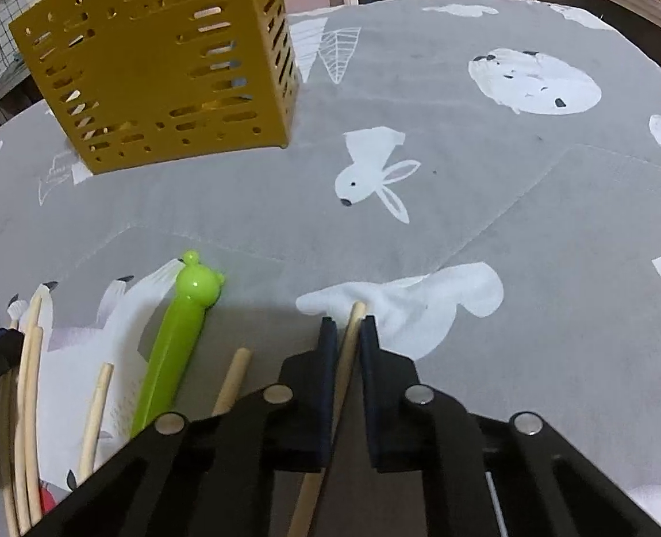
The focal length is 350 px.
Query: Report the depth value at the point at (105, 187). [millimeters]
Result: 193 millimeters
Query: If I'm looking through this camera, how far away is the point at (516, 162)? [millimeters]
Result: 159 millimeters
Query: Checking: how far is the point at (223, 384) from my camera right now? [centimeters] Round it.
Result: 12 centimeters
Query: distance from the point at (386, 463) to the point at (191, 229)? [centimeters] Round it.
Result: 14 centimeters
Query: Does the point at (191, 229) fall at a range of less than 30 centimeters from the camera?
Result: Yes
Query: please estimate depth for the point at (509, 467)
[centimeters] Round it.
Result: 6 centimeters
